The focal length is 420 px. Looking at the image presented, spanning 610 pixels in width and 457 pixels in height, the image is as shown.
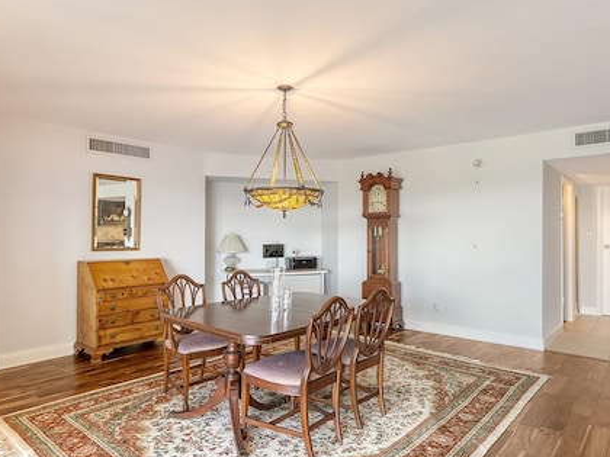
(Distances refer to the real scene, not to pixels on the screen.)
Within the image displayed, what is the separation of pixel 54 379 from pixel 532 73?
178 inches

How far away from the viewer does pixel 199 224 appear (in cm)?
550

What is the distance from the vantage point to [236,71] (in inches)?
113

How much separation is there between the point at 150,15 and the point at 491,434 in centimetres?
320

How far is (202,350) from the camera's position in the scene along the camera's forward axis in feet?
10.0

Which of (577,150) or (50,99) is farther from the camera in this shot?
(577,150)

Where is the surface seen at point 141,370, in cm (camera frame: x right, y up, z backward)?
(-154, -134, -384)

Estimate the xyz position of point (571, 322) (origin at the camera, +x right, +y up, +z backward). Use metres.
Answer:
(3.88, -1.38, -6.31)

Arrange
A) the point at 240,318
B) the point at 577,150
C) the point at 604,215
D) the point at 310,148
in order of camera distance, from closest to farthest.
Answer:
the point at 240,318
the point at 577,150
the point at 310,148
the point at 604,215

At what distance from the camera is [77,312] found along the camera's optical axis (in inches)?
172

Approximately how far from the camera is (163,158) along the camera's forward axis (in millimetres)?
5146

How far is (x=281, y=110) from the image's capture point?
379cm

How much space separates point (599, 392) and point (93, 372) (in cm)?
436

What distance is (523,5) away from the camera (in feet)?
6.94

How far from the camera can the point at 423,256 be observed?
5694mm

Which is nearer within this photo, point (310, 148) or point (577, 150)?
point (577, 150)

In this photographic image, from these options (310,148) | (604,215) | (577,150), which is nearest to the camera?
(577,150)

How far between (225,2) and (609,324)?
6.77m

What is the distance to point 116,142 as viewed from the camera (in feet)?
15.4

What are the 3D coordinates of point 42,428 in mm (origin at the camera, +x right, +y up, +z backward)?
(-1709, -1303, -2627)

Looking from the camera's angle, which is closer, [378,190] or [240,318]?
[240,318]

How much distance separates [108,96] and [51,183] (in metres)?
1.47

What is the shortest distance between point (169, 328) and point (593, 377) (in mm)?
3740
